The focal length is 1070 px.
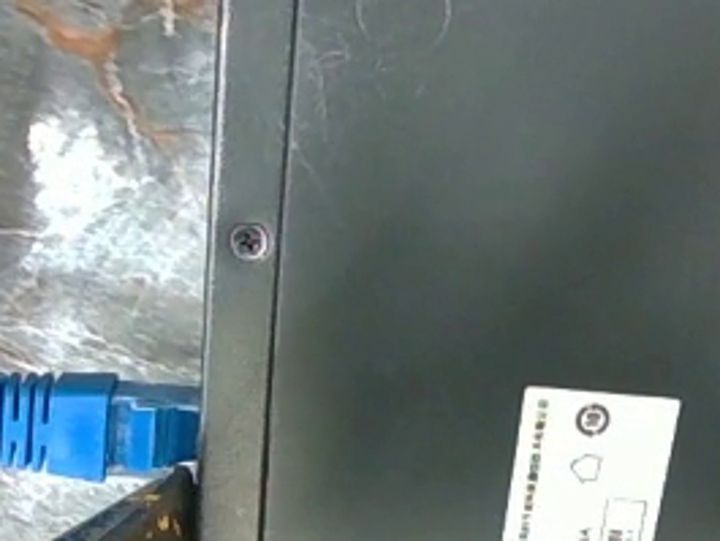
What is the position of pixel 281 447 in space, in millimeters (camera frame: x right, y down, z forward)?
(-10, 23, 141)

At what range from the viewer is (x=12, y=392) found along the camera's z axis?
14.3 centimetres

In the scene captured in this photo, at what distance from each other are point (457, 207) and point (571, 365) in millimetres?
26

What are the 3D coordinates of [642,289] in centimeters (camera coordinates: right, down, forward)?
(3.7, 0.2, 13.6)

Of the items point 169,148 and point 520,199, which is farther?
point 169,148

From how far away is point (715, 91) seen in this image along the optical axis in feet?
0.428

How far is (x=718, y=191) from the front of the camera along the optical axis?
13.3 cm

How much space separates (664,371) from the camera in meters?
0.139

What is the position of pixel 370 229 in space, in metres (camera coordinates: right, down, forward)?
(0.002, -0.005, 0.134)

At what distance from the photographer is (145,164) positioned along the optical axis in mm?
170

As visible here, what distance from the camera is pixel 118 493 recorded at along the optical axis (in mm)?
183

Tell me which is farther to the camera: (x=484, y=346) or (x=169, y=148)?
(x=169, y=148)

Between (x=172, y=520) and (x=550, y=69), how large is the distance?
0.244ft

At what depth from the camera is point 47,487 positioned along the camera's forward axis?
18.4 centimetres

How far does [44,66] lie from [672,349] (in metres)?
0.101

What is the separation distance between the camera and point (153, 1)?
0.164 meters

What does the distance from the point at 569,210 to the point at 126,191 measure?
0.237 feet

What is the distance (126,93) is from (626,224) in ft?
0.259

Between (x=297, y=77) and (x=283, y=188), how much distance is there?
0.013 m

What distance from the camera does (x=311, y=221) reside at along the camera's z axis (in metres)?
0.134
